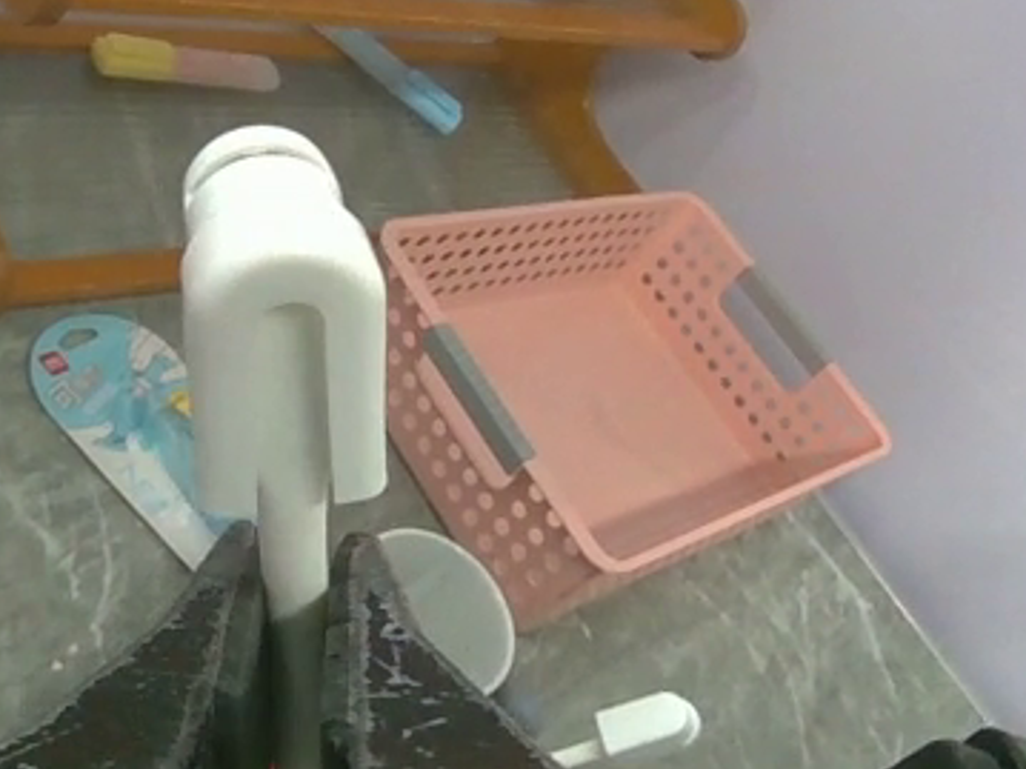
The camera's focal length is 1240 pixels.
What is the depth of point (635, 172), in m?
0.927
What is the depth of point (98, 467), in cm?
54.5
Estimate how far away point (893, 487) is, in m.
0.826
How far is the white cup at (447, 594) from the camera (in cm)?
44.8
